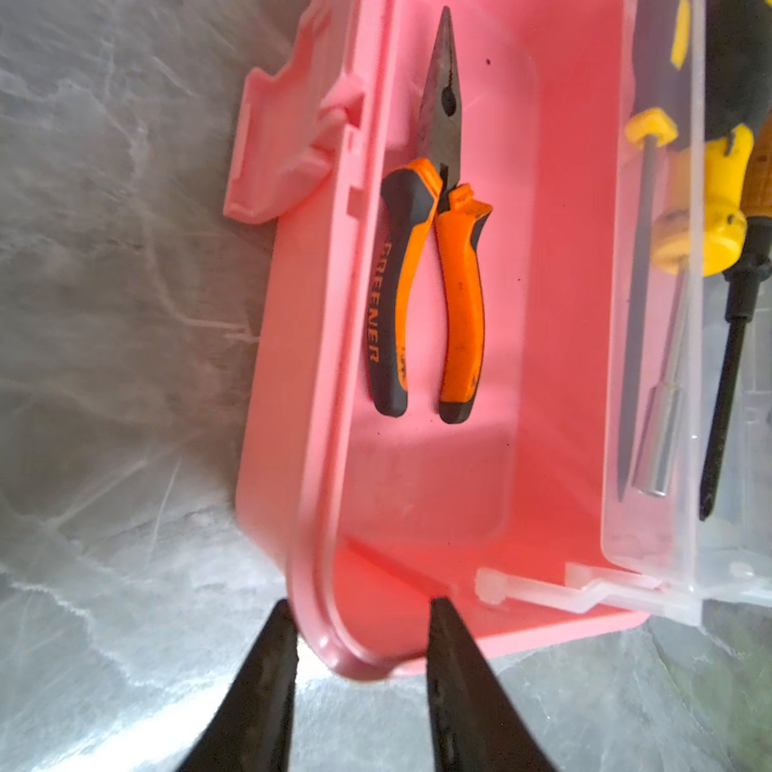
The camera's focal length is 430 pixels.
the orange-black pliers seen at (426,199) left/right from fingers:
right by 2.6 cm
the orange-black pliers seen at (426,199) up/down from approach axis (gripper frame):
up by 7.2 cm
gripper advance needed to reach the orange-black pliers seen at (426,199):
10.7 cm
